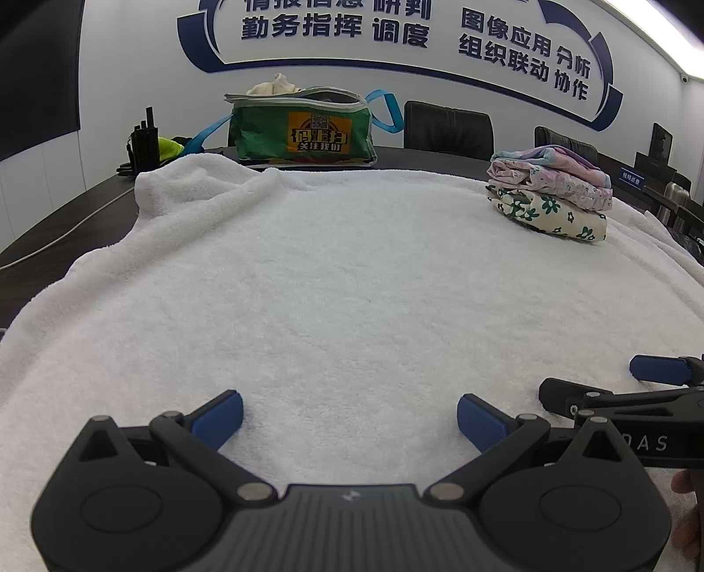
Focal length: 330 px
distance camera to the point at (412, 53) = 179.5 centimeters.
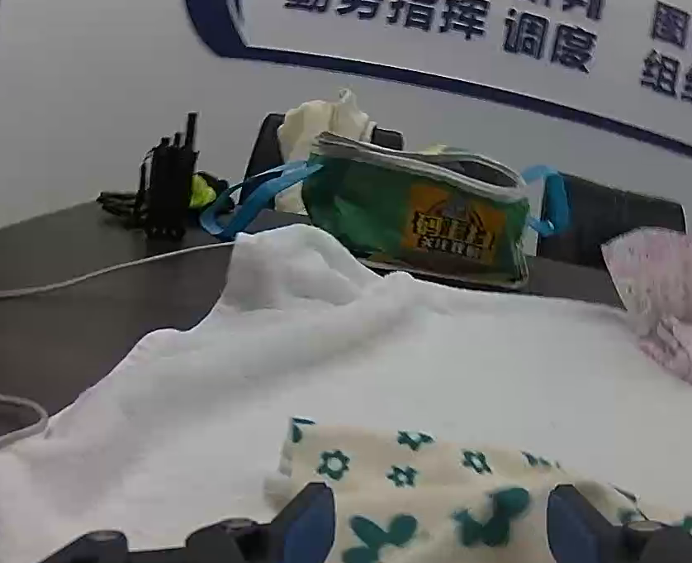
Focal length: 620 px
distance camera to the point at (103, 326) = 43.3 centimeters.
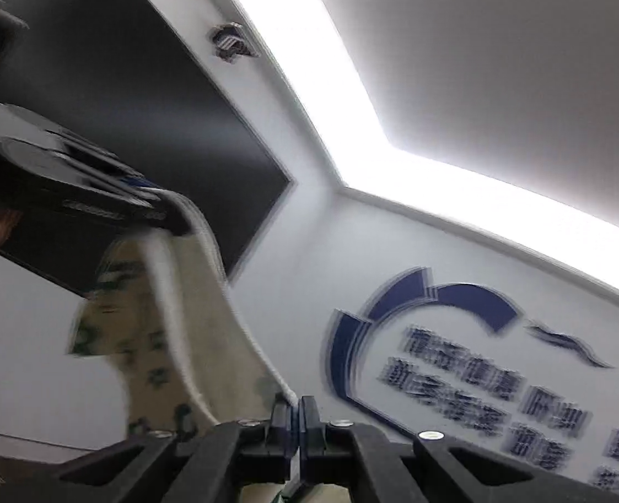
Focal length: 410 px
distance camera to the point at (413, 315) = 275.4 centimeters.
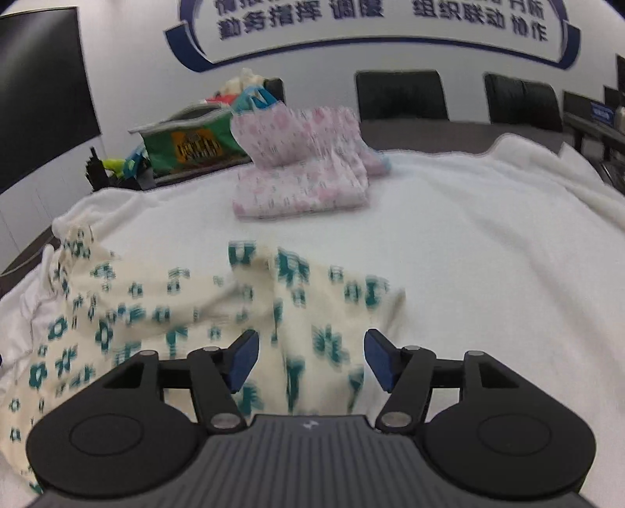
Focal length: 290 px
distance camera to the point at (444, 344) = 17.1 centimeters.
